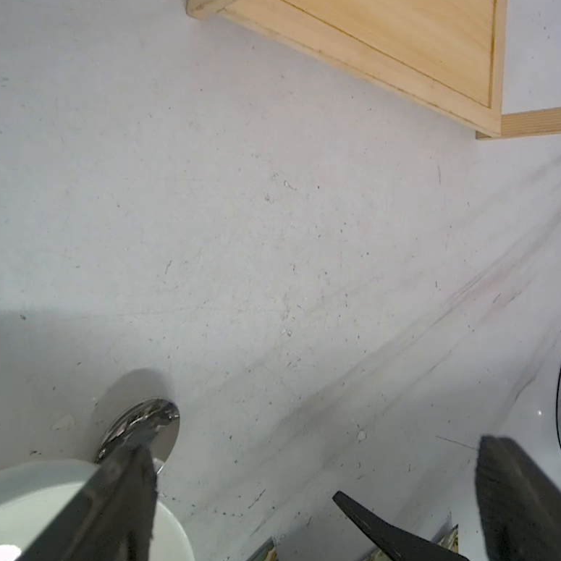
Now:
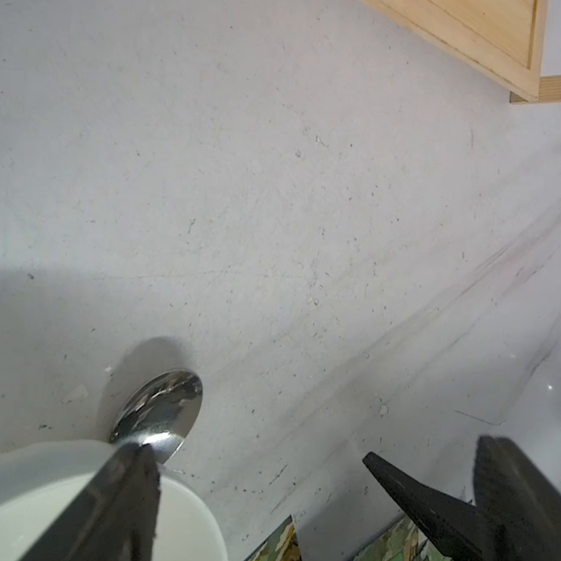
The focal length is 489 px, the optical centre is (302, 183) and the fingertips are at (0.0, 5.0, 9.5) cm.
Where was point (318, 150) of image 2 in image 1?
[286, 193]
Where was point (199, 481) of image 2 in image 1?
[179, 504]
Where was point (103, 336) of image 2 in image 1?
[88, 369]
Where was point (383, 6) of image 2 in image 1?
[340, 63]
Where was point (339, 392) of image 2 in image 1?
[315, 419]
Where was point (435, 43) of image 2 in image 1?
[393, 91]
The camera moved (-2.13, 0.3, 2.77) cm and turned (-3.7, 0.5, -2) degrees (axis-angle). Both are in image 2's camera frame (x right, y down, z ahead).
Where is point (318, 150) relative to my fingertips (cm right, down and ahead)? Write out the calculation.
Same point in image 1: (286, 193)
Lens distortion: small
With the camera's turn undone = (286, 193) rotated by (3.7, -0.5, 2) degrees = (282, 161)
Disparity in x = 282 - 318 = -36 px
Pixels from centre = 282 - 302 = -20 px
Depth = (focal length * move right - pixels from centre * move ahead) / disparity = (489 * (-2.13) - (-20) * 2.77) / (-36) = (-1041.57 - (-55.4)) / (-36) = -986.17 / (-36) = 27.4 cm
Right of the camera = (x - centre x) * depth / focal length = (318 - 302) * 27.4 / 489 = 0.9 cm
Down from the camera = (y - centre y) * depth / focal length = (150 - 183) * 27.4 / 489 = -1.8 cm
Offset = (right, down, depth) - fingertips = (0.9, -1.8, 27.4) - (0.0, 5.0, 9.5) = (0.9, -6.8, 17.9) cm
Between the fingers? no
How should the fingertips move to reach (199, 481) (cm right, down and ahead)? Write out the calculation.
Same point in image 1: (179, 504)
Lens distortion: small
With the camera's turn undone = (179, 504) rotated by (3.7, -0.5, 2) degrees = (169, 457)
Disparity in x = 169 - 199 = -30 px
Pixels from centre = 169 - 302 = -133 px
Depth = (focal length * move right - pixels from centre * move ahead) / disparity = (489 * (-2.13) - (-133) * 2.77) / (-30) = (-1041.57 - (-368.41)) / (-30) = -673.16 / (-30) = 22.4 cm
Right of the camera: about -4.8 cm
Down from the camera: about 12.8 cm
Offset = (right, down, depth) - fingertips = (-4.8, 12.8, 22.4) - (0.0, 5.0, 9.5) = (-4.8, 7.8, 12.9) cm
Between the fingers? no
